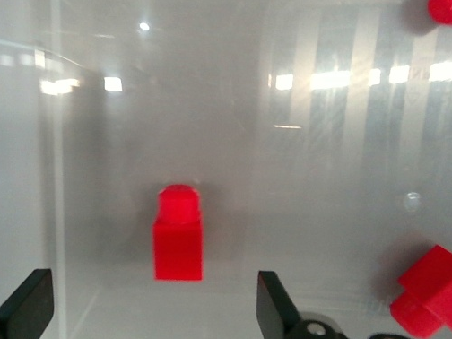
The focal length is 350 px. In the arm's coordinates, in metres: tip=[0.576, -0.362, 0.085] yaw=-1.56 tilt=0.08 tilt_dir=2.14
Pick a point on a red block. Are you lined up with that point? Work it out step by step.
Red block: pixel (177, 230)
Going straight down, the gripper lands at: (165, 250)
Gap right in the picture ≈ 0.007 m
Gap up in the picture ≈ 0.013 m
Picture right, in the arm's axes = (cos(yaw), sin(yaw)) = (cos(-1.56), sin(-1.56)) = (0.011, -1.000)
Picture up, in the arm's axes = (-sin(yaw), cos(yaw)) = (1.000, 0.011)
Move = gap right * picture right + gap up * picture up = 0.007 * (0.011, -1.000) + 0.013 * (1.000, 0.011) = (0.013, -0.007) m
New position = tip + move = (0.576, -0.362) + (0.013, -0.007) = (0.589, -0.369) m
Length of the move = sqrt(0.013^2 + (-0.007)^2) = 0.015 m
Lined up (within 0.02 m)? 0.015 < 0.02, so yes
